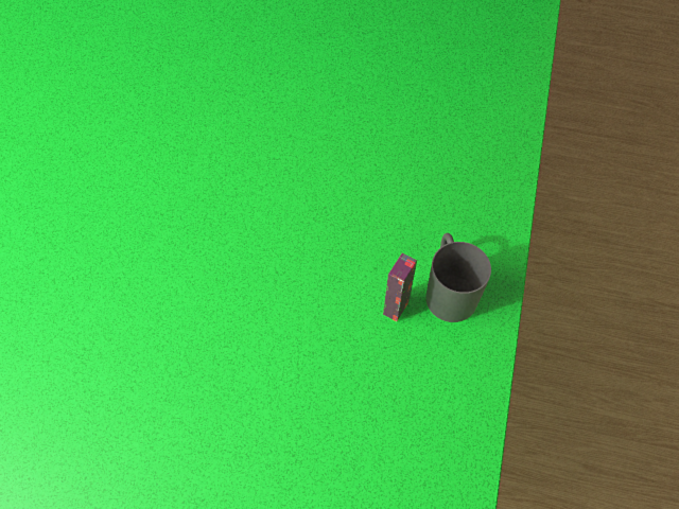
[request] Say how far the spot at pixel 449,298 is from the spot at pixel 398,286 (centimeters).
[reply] roughly 7.6cm
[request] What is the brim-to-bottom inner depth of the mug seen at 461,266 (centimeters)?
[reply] roughly 8.9cm
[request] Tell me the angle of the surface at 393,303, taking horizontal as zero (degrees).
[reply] roughly 90 deg
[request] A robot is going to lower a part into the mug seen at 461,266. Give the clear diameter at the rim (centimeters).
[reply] roughly 7.6cm
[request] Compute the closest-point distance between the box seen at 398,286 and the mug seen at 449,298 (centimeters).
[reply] roughly 2.2cm
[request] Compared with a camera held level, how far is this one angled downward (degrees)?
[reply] roughly 60 deg
